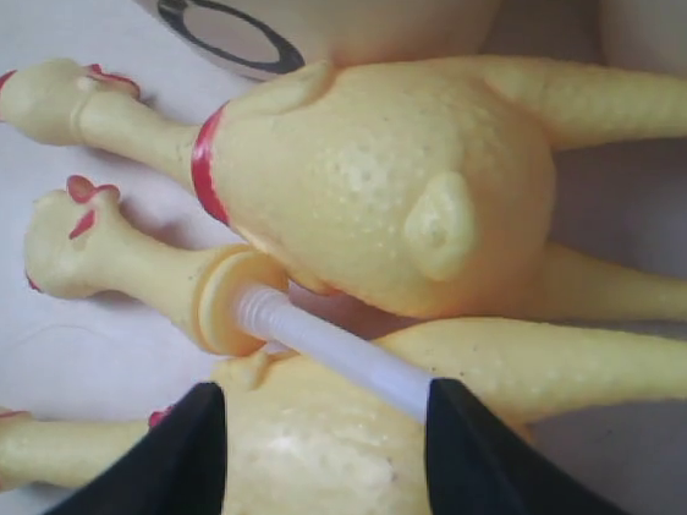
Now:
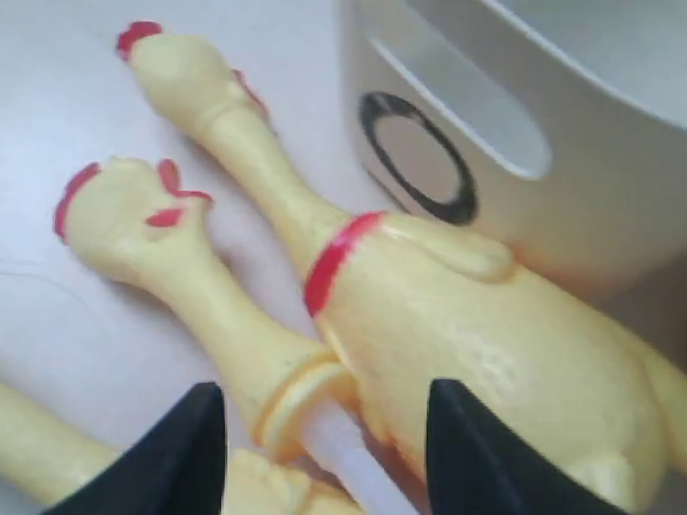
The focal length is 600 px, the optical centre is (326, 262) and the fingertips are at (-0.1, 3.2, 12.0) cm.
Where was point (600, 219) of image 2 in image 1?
out of view
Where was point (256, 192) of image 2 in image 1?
[139, 156]
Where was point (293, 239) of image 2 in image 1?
[177, 174]
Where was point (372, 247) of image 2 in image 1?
[223, 139]
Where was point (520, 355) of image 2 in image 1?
[349, 147]
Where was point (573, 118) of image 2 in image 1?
out of view
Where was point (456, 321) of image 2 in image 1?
[299, 154]
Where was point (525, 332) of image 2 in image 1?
[353, 125]
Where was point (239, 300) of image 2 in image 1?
[153, 252]
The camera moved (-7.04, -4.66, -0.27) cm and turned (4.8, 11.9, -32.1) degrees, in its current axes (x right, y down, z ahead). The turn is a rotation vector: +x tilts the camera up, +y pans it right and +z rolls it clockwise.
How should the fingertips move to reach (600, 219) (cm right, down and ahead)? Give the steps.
Same point in image 1: out of view, so can't triangulate
Estimated depth ≈ 18.1 cm
Right of the camera = (x - centre x) · depth / focal length = (600 - 326) · 18.1 / 600 = 8.3 cm
Down from the camera = (y - centre y) · depth / focal length = (219 - 262) · 18.1 / 600 = -1.3 cm
From the fingertips = (right, down, depth) - fingertips = (8.3, -1.3, 18.1) - (-0.1, 3.2, 12.0) = (8.4, -4.5, 6.1) cm
Is that point where the fingertips would close? no
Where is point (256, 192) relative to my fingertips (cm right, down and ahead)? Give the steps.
Same point in image 1: (139, 156)
Lens distortion: small
Corrected for the turn = (139, 156) rotated by (-4.8, -11.9, 32.1) degrees = (82, 76)
Shift in x = 82 - 256 = -174 px
Pixels from centre = 82 - 326 = -244 px
Depth = (focal length · move right - pixels from centre · move ahead) / shift = (600 · (-7.04) - (-244) · (-0.27)) / (-174) = (-4224 - 65.88) / (-174) = -4289.88 / (-174) = 24.7 cm
Right of the camera = (x - centre x) · depth / focal length = (256 - 326) · 24.7 / 600 = -2.9 cm
Down from the camera = (y - centre y) · depth / focal length = (192 - 262) · 24.7 / 600 = -2.9 cm
From the fingertips = (right, down, depth) - fingertips = (-2.9, -2.9, 24.7) - (-0.1, 3.2, 12.0) = (-2.8, -6.1, 12.7) cm
Is that point where the fingertips would close? no
